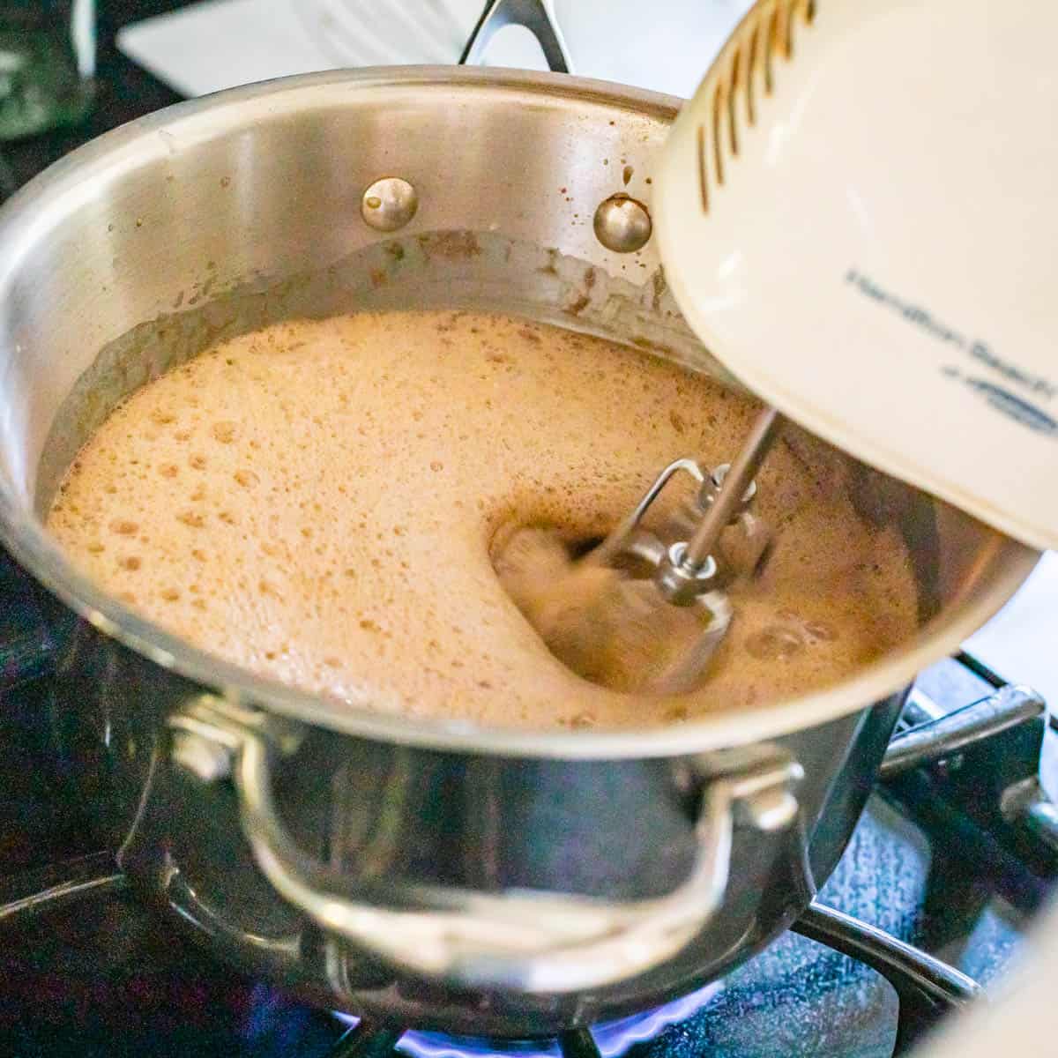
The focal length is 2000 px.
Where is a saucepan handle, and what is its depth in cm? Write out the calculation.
Pixel: (510, 915)
Opposite edges: (256, 860), (718, 906)
Span in pixels = sqrt((718 - 256)^2 + (906 - 860)^2) = 464 px
Physical span ≈ 8.7 cm
Distance from the camera = focal length * physical span / span in pixels = 2000 * 8.7 / 464 = 37.5 cm
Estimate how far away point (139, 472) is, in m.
0.522
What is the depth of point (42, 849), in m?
0.506
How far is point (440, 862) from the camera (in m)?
0.406
